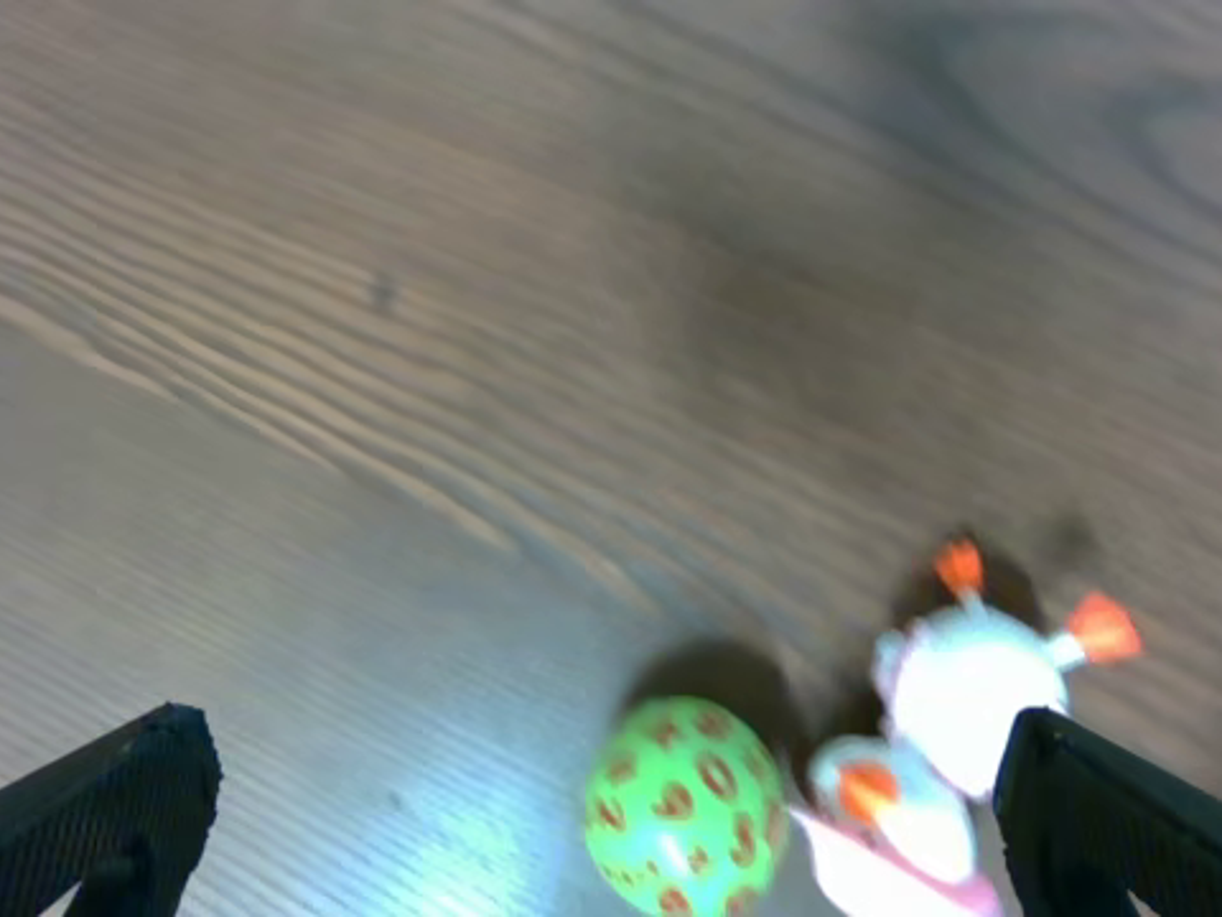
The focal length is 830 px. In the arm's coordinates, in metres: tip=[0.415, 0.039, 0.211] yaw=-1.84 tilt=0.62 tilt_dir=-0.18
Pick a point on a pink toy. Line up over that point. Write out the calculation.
Pink toy: pixel (973, 666)
Going straight down, the gripper lands at: (626, 643)
Error right in the picture: about 0.110 m
Error up in the picture: about -0.003 m
Picture right, in the arm's axes = (cos(yaw), sin(yaw)) = (cos(-1.84), sin(-1.84)) = (-0.266, -0.964)
Picture up, in the arm's axes = (-sin(yaw), cos(yaw)) = (0.964, -0.266)
Move = error right * picture right + error up * picture up = 0.110 * (-0.266, -0.964) + (-0.003) * (0.964, -0.266) = (-0.032, -0.105) m
Goal = tip + move = (0.415, 0.039) + (-0.032, -0.105) = (0.383, -0.066) m
Distance to move = sqrt((-0.032)^2 + (-0.105)^2) = 0.110 m
Lined up before moving (within 0.02 m)? 0.110 >= 0.02, so no
